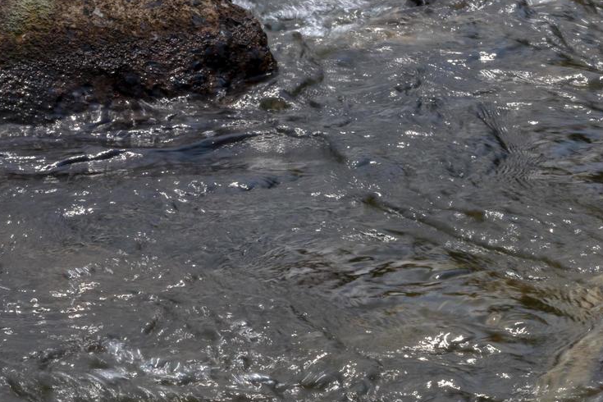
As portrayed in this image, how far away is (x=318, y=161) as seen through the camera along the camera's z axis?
15.7 feet

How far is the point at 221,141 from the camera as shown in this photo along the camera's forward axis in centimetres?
496

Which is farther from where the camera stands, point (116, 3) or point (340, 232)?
point (116, 3)

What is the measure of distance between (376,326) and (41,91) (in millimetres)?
2186

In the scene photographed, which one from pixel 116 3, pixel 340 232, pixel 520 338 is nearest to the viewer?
pixel 520 338

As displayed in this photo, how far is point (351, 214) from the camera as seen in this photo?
4361mm

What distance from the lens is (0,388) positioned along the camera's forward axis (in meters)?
3.36

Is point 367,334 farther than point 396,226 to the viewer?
No

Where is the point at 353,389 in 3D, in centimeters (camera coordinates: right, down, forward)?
(15, 56, 337)

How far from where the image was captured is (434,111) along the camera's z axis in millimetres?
5180

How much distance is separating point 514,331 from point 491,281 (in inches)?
12.1

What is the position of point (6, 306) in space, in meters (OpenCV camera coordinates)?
(-0.94, 0.34, 3.76)

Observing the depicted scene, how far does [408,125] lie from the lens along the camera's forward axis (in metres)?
5.05

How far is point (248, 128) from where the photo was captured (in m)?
5.08

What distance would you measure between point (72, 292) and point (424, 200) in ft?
4.64

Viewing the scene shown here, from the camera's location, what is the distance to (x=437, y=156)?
4816mm

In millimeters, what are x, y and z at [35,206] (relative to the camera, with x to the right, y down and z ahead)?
(-991, 22, 4396)

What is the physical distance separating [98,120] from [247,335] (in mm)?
1821

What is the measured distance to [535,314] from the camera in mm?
3693

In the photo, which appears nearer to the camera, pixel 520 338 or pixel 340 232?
pixel 520 338

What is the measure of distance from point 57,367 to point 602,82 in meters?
3.17

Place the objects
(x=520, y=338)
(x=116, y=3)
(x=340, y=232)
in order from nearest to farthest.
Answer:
(x=520, y=338)
(x=340, y=232)
(x=116, y=3)

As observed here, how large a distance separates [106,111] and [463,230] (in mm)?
1784
